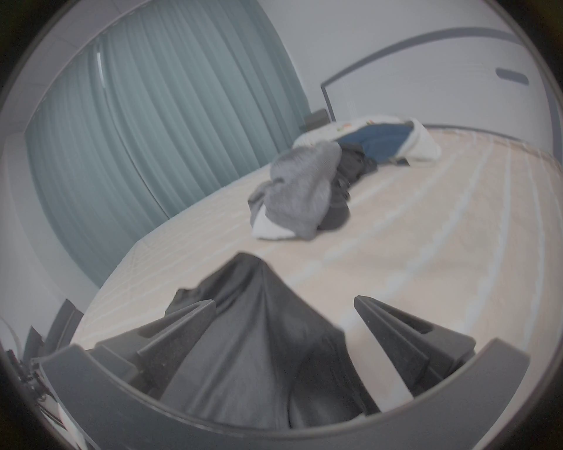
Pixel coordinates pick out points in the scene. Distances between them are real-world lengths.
Q: From the point at (195,156), how far is the point at (204,134)?
A: 201 millimetres
Q: From the point at (300,355), how far is the point at (310,122)?
A: 1599 millimetres
Q: From the point at (316,160), how far is the point at (292,243)?
A: 131 millimetres
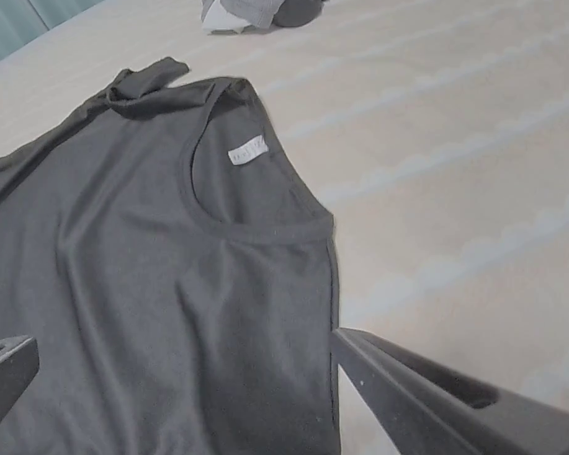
Q: From the point at (186,67), how far is the point at (104,52)?
A: 306 millimetres
Q: From the point at (234,329), how far is the point at (367,433)?
A: 86 millimetres
Q: From the point at (65,10), how far is the point at (321,421)?
A: 1773 millimetres
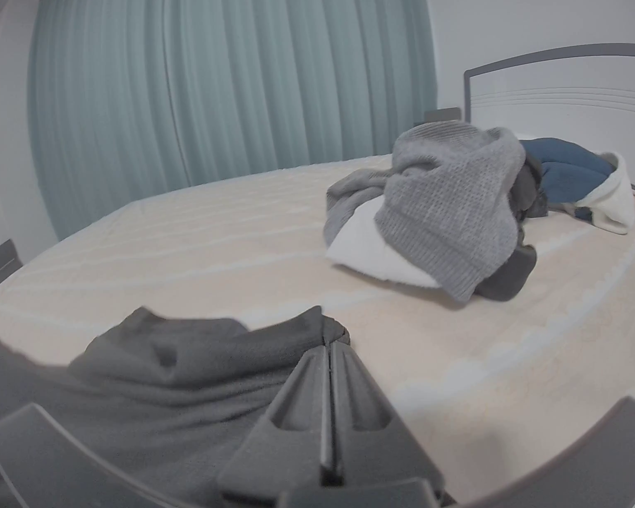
Q: From the point at (212,167), how far is the point at (403,71)?
A: 1367 millimetres
Q: From the point at (474,121), how far is the point at (358,176)?
A: 1130 millimetres
Q: From the point at (201,212), how far is the point at (328,283)?
A: 400 millimetres
